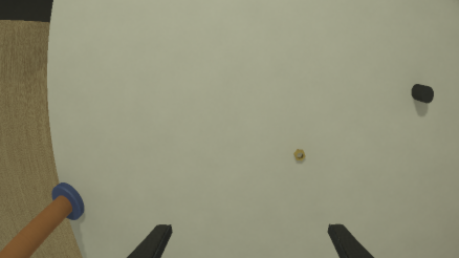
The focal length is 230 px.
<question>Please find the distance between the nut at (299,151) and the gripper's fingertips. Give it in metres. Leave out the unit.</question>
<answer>0.283</answer>
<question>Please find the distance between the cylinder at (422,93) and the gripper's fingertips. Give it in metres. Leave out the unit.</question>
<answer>0.369</answer>
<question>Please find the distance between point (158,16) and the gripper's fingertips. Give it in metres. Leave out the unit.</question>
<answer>0.339</answer>
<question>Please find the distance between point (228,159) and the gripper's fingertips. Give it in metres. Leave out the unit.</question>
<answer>0.289</answer>
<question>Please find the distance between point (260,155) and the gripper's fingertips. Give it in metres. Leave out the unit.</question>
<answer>0.285</answer>
